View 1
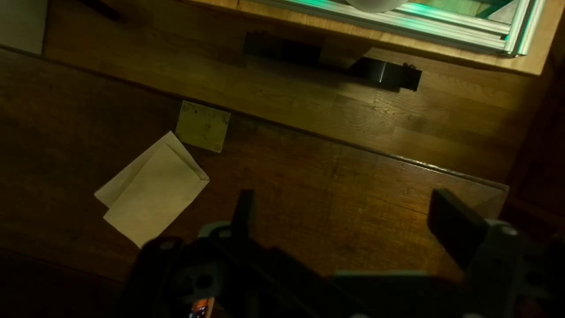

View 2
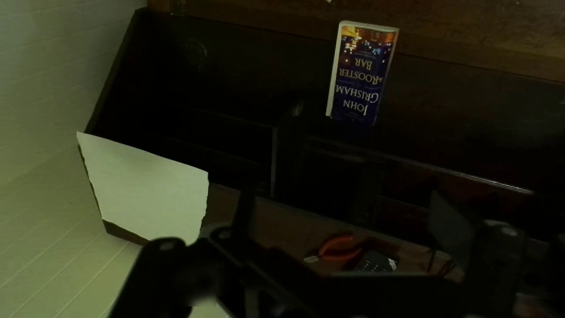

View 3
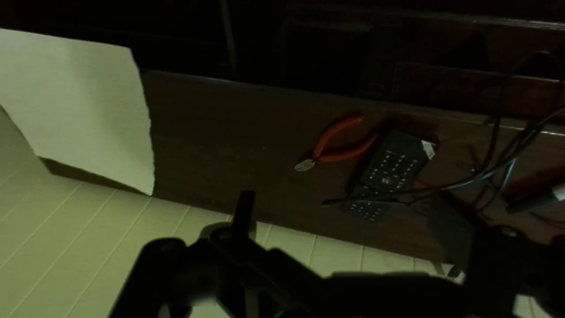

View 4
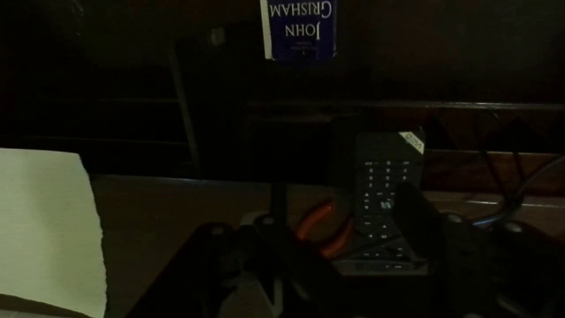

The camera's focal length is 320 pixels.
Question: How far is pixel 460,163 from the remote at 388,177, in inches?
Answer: 7.9 inches

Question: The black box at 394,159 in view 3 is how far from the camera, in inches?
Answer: 14.5 inches

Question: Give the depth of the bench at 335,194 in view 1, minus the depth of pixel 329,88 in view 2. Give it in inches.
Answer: -6.2 inches

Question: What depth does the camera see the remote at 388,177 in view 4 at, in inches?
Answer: 10.6 inches

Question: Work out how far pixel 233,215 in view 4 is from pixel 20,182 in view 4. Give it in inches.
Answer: 10.1 inches

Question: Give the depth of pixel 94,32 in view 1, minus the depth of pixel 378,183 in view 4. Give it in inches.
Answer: 37.2 inches

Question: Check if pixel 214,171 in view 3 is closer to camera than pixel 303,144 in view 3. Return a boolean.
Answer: false

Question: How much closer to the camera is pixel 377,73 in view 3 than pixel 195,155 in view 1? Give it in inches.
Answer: 4.0 inches

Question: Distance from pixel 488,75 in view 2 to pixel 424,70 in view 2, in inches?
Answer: 4.3 inches

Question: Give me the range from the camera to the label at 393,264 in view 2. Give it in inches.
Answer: 21.7 inches

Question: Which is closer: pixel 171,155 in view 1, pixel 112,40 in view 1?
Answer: pixel 171,155 in view 1

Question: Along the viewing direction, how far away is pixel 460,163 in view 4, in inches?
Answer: 16.3 inches

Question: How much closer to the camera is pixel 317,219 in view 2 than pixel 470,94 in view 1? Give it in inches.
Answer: 22.9 inches

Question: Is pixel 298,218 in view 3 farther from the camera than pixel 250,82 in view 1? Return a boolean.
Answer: false

